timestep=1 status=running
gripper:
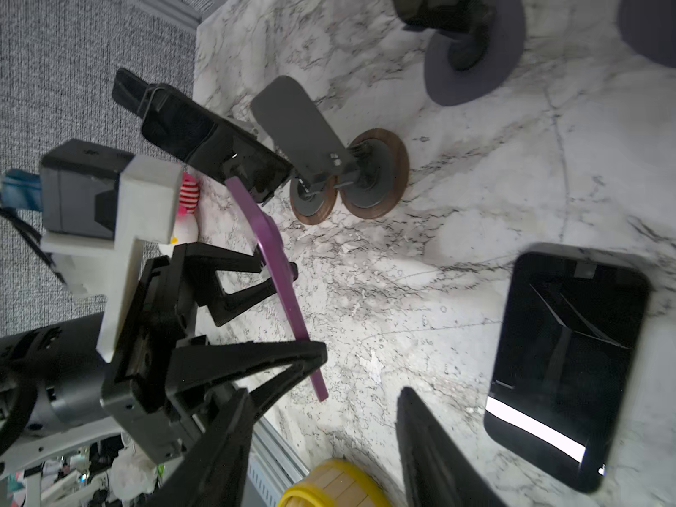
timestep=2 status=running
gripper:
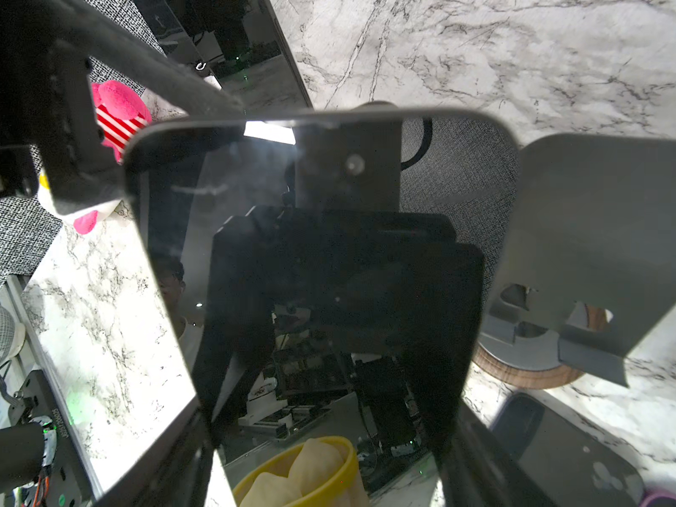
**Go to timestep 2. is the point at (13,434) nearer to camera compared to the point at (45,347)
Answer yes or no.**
Yes.

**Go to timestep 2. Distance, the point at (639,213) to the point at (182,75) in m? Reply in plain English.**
About 0.160 m apart.

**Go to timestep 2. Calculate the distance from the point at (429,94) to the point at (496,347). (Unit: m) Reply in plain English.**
The distance is about 0.217 m.

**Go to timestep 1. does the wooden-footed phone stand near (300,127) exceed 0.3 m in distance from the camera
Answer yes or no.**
No.

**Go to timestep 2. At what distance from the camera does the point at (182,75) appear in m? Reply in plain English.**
0.082 m from the camera.

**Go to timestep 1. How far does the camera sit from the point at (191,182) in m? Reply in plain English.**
Looks like 0.626 m.

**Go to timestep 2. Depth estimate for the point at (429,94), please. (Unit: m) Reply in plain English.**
Around 0.275 m.

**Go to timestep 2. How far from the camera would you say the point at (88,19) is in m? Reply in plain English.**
The camera is 0.077 m from the point at (88,19).

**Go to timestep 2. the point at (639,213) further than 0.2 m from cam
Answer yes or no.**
No.

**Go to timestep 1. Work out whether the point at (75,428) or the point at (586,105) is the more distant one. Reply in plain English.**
Probably the point at (586,105).

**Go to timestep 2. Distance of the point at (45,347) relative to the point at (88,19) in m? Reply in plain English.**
The distance is about 0.518 m.

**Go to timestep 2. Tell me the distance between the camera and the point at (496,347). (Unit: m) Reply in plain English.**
I'd say 0.208 m.

